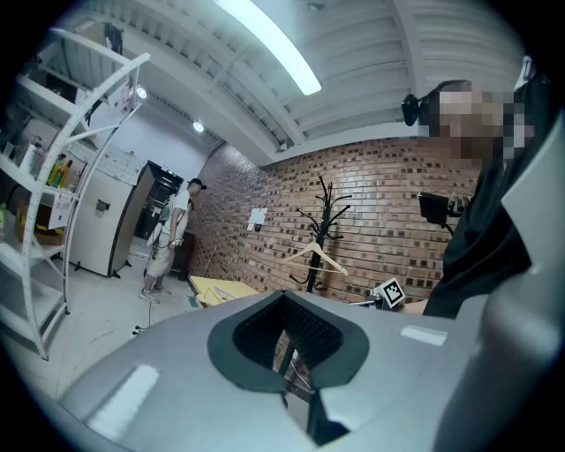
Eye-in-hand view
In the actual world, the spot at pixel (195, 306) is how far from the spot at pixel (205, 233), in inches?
55 inches
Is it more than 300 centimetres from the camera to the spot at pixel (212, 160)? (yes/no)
Yes
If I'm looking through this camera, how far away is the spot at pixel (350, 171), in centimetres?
116 centimetres
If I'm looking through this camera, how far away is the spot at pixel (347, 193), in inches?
43 inches
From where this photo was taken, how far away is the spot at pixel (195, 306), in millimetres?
1711 millimetres
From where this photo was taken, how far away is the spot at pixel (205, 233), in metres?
2.52 metres
